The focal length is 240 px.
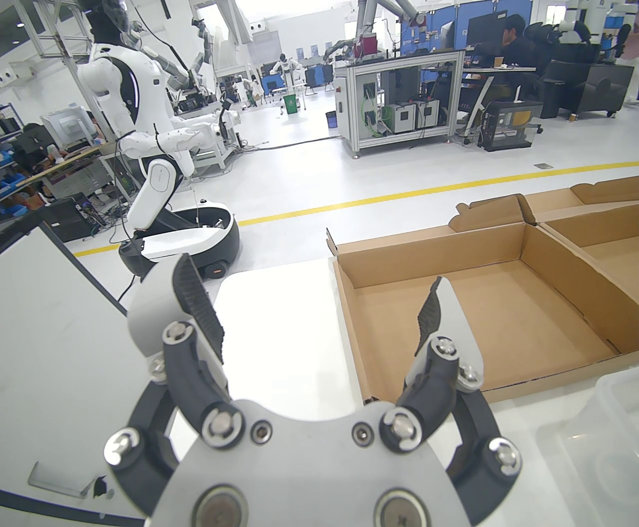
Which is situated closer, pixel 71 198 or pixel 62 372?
pixel 62 372

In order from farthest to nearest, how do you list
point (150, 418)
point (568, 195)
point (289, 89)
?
point (289, 89)
point (568, 195)
point (150, 418)

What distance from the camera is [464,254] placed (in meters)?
0.386

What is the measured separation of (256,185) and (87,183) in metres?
2.230

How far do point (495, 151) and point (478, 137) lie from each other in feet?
1.187

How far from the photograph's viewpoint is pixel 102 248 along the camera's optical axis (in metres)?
2.349

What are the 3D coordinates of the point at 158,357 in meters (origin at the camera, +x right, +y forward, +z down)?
(-0.052, 0.078, 0.031)

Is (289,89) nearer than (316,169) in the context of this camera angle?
No

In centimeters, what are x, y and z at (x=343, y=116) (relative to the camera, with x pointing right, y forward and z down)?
(39.4, 288.6, -184.8)

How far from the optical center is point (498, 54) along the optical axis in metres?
2.271

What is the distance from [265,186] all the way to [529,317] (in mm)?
2763

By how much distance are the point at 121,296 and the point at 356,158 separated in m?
2.750

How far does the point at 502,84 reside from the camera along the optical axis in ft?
7.920

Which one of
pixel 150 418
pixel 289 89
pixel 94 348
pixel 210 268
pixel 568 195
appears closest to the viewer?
pixel 150 418

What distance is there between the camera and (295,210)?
7.176 feet

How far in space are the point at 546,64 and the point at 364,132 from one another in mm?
2130

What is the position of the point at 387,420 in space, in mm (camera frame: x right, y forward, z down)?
(19, 58, 38)

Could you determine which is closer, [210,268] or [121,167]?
[210,268]

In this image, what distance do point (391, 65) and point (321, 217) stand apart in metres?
1.896

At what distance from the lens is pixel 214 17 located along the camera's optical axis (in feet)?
13.994

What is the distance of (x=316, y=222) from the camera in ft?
6.488

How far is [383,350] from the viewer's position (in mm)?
311

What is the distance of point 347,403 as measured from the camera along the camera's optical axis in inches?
10.90
